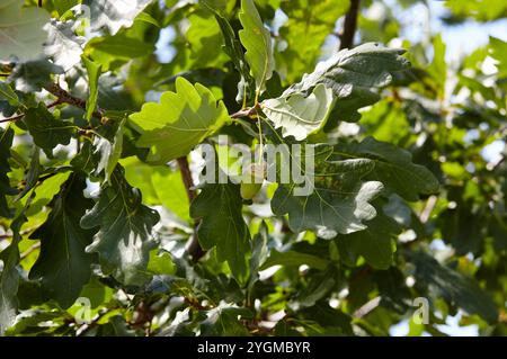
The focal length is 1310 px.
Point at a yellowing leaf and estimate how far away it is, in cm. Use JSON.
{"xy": [300, 111], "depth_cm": 91.2}
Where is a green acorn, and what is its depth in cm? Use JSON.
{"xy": [252, 180], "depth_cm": 96.8}
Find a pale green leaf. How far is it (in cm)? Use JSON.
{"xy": [91, 84], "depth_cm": 93.6}
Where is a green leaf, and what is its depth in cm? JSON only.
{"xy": [64, 245], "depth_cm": 100.2}
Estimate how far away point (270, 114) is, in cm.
93.8
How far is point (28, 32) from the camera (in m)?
0.89
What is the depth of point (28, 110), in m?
0.97
